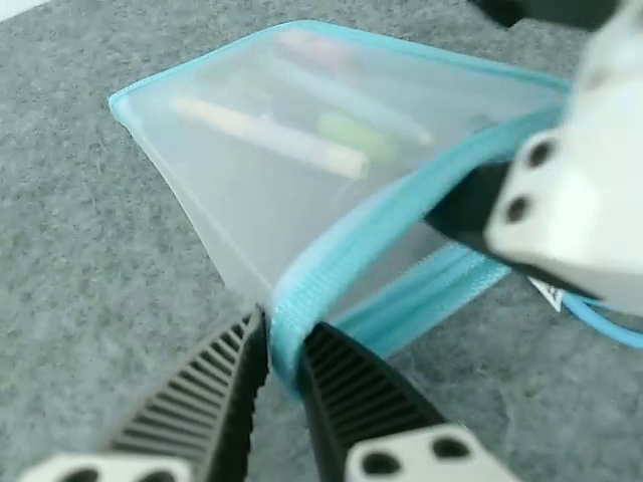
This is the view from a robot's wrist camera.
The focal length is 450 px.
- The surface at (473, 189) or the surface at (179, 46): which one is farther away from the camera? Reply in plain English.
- The surface at (179, 46) is the more distant one.
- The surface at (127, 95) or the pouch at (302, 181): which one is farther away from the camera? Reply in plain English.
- The surface at (127, 95) is the more distant one.
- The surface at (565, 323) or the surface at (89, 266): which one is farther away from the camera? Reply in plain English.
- The surface at (89, 266) is the more distant one.
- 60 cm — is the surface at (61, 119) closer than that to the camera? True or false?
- True.
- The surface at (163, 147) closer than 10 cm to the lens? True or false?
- False.
